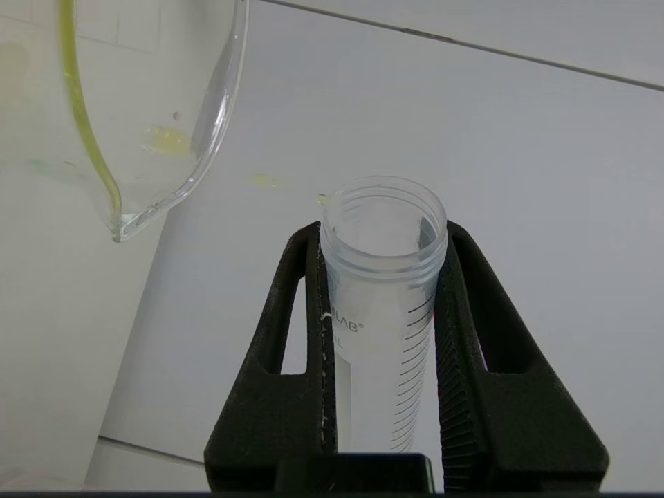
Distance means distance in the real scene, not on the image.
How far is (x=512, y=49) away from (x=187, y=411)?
1.356 ft

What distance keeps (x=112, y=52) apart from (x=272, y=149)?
0.16 metres

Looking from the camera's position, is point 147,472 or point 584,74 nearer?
point 147,472

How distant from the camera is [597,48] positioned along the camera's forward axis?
1.309 feet

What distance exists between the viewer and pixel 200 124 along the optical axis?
1.256ft

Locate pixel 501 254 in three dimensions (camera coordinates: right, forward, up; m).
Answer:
(0.141, 0.369, -0.005)

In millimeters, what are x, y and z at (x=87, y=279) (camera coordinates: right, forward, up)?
(-145, 270, -18)

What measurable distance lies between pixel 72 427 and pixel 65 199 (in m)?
0.15

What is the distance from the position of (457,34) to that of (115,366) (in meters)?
0.40

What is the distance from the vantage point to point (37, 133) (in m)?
0.20

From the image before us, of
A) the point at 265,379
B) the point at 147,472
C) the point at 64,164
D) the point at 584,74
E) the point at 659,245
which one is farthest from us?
the point at 584,74

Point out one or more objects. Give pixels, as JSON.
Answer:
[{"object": "clear test tube", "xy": [379, 290]}]

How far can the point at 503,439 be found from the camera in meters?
0.09

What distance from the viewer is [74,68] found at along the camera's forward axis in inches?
8.57

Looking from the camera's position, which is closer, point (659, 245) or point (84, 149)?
point (84, 149)

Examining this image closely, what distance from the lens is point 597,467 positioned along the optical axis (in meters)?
0.09

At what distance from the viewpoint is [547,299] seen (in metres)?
0.36

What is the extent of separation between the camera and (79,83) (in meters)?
0.22
